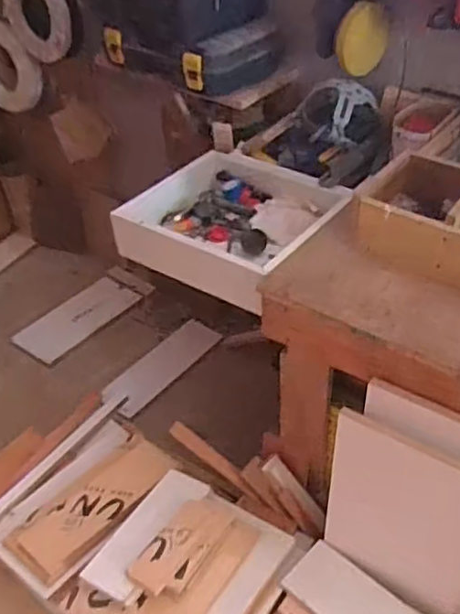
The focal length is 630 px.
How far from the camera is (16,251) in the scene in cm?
276.1

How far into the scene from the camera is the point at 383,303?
3.671 feet

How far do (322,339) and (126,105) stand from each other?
162.3cm

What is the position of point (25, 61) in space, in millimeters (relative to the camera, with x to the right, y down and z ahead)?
(-693, -826, 2343)

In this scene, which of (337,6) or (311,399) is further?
(337,6)

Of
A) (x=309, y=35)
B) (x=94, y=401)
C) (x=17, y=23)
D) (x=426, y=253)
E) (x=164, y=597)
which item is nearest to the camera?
(x=426, y=253)

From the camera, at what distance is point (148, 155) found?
8.419ft

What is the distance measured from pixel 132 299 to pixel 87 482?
3.281 feet

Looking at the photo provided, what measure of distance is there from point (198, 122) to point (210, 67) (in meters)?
0.188

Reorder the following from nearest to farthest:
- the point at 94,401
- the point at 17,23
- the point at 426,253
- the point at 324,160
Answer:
the point at 426,253
the point at 324,160
the point at 94,401
the point at 17,23

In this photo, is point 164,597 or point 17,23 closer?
point 164,597

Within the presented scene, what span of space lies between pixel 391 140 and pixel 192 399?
102.3cm

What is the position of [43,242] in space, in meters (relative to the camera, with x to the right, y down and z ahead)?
(-0.769, -0.255, 2.745)

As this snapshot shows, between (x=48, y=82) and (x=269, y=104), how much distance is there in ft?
3.207

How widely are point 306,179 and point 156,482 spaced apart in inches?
31.45

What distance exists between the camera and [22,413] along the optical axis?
2.201 meters

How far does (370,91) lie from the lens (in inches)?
61.44

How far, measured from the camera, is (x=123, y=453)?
1585mm

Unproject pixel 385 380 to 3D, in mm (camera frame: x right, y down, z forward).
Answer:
(278, 131, 1102)

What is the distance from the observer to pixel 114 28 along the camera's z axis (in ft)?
5.677

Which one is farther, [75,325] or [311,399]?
[75,325]

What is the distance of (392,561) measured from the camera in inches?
51.39

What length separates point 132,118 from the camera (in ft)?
8.201
